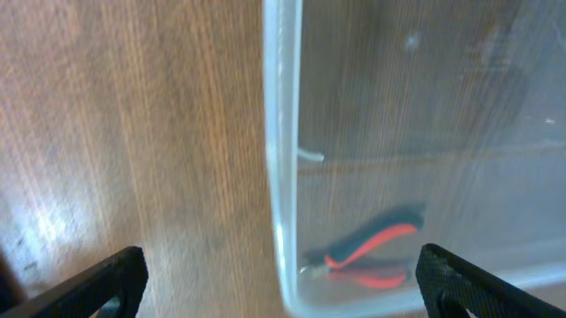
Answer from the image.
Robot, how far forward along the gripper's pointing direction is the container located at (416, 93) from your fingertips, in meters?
Still 0.113 meters.
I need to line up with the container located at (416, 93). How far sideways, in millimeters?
85 millimeters right, roughly.
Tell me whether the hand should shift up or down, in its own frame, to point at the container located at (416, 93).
Shift up.
